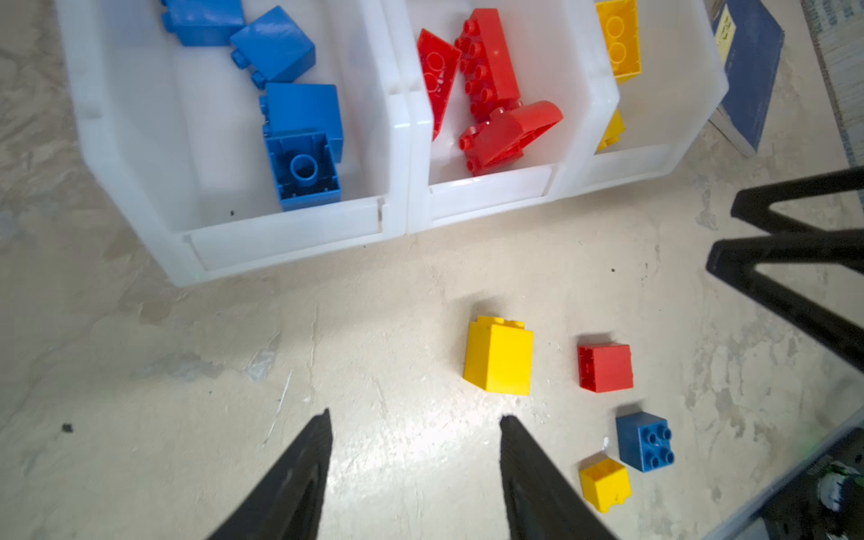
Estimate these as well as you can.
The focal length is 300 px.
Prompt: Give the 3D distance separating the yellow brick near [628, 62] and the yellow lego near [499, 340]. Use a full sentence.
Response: The straight-line distance between the yellow brick near [628, 62] and the yellow lego near [499, 340] is 20.9 cm.

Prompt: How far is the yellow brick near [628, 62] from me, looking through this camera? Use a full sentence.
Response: The estimated depth of the yellow brick near [628, 62] from the camera is 21.8 cm.

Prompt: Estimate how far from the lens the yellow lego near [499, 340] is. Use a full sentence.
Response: The camera is separated from the yellow lego near [499, 340] by 19.1 cm.

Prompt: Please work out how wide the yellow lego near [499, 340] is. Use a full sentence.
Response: To fit around the yellow lego near [499, 340], the fingers should spread 4.2 cm.

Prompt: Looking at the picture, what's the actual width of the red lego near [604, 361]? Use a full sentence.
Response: The width across the red lego near [604, 361] works out to 4.1 cm.

